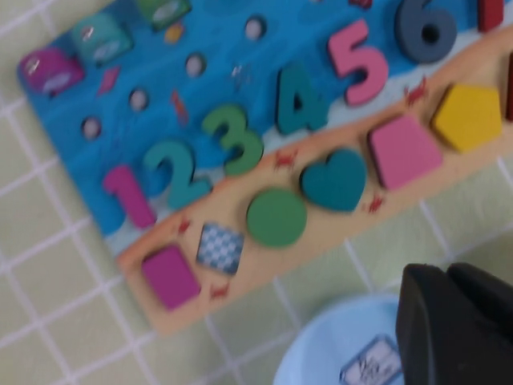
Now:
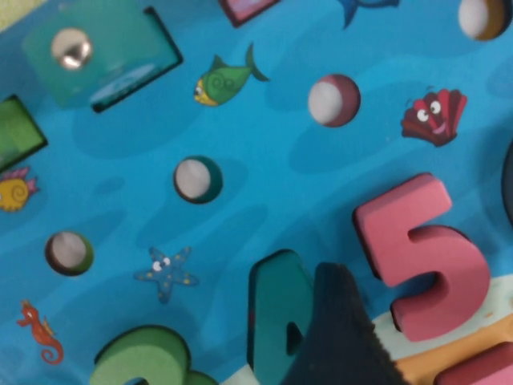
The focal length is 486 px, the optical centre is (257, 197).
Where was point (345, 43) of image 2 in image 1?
out of view
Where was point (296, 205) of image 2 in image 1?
[300, 40]
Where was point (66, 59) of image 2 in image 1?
out of view
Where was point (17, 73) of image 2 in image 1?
out of view
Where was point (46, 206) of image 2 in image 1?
[186, 42]
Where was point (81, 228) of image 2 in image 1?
[201, 52]
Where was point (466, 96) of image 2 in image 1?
out of view
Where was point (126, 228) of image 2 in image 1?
[221, 52]
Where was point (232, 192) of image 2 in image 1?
[270, 34]
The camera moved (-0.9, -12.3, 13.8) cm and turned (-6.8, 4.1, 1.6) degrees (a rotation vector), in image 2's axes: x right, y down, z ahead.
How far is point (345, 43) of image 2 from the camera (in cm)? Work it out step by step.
In image 1: out of view, so can't triangulate
Depth by eye ~ 11.6 cm
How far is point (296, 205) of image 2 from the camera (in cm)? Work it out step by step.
In image 1: (300, 40)
Lens distortion: small
Corrected for the turn = (300, 40) rotated by (6.8, -4.1, -1.6) degrees = (261, -27)
Parallax in y = -27 - 205 = -232 px
Pixels from centre = -27 - 197 = -224 px
Depth = (focal length * move down - pixels from centre * move ahead) / parallax = (486 * (-12.3) - (-224) * 13.8) / (-232) = (-5977.8 - (-3091.2)) / (-232) = -2886.6 / (-232) = 12.4 cm
